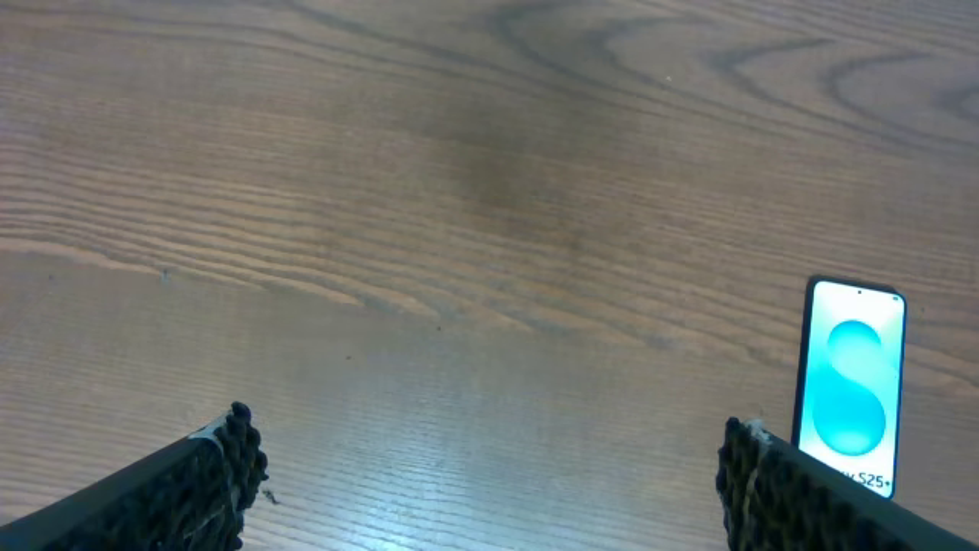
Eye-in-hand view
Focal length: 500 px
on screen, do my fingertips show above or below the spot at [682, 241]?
below

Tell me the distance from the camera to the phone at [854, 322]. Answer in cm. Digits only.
38.3

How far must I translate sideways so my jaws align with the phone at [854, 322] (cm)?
right by 28.1

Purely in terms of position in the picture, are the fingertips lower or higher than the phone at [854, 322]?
lower

